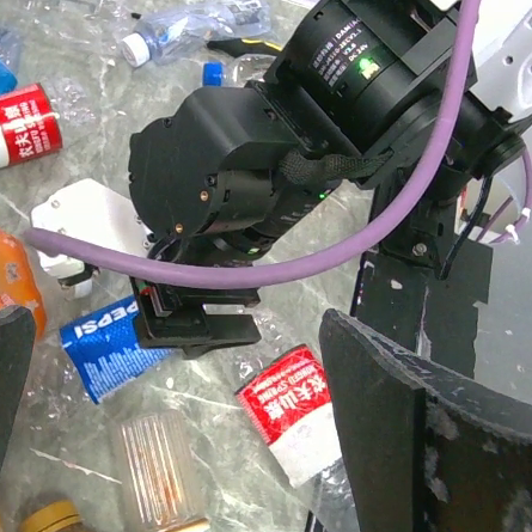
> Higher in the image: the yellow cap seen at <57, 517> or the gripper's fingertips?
In the image, the gripper's fingertips appear higher than the yellow cap seen at <57, 517>.
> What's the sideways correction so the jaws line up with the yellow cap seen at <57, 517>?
That's 86 millimeters left.
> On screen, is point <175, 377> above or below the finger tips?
In the shot, point <175, 377> is below the finger tips.
